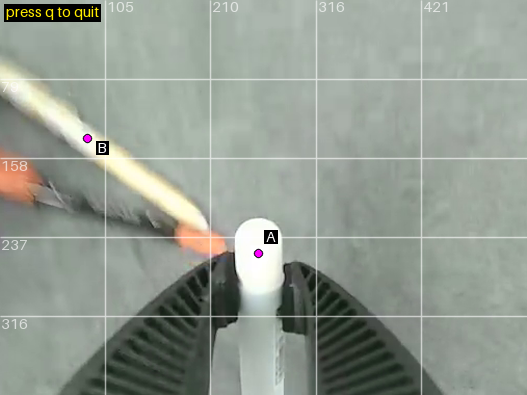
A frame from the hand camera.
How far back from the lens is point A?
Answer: 12.1 centimetres
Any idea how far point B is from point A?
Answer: 17.6 centimetres
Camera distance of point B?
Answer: 26.2 centimetres
